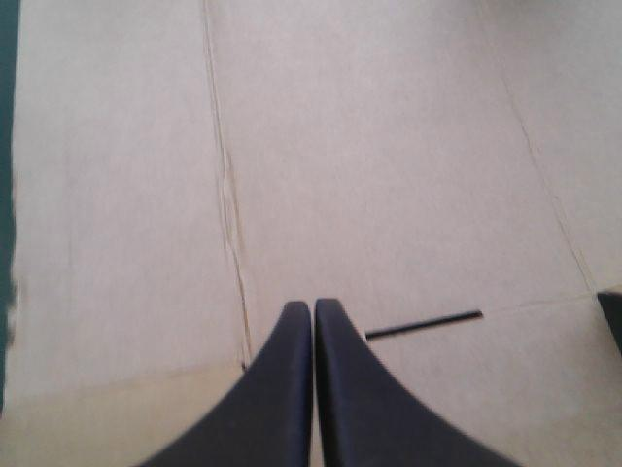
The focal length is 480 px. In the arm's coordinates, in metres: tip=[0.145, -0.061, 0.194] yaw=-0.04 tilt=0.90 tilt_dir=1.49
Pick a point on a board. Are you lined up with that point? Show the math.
Board: at (389, 147)
Spot straight below the gripper: (301, 414)
Error right in the image ≈ 0.060 m
Error up in the image ≈ 0.160 m
Image right, in the arm's axes = (cos(yaw), sin(yaw)) = (cos(-0.04), sin(-0.04)) = (0.999, -0.040)
Image up, in the arm's axes = (-sin(yaw), cos(yaw)) = (0.040, 0.999)
Move = error right × image right + error up × image up = 0.060 × (0.999, -0.040) + 0.160 × (0.040, 0.999) = (0.066, 0.157) m
New position = tip + move = (0.145, -0.061) + (0.066, 0.157) = (0.211, 0.096) m
Length of the move = √(0.066² + 0.157²) = 0.170 m
Lined up (within 0.02 m)? 0.170 ≥ 0.02, so no
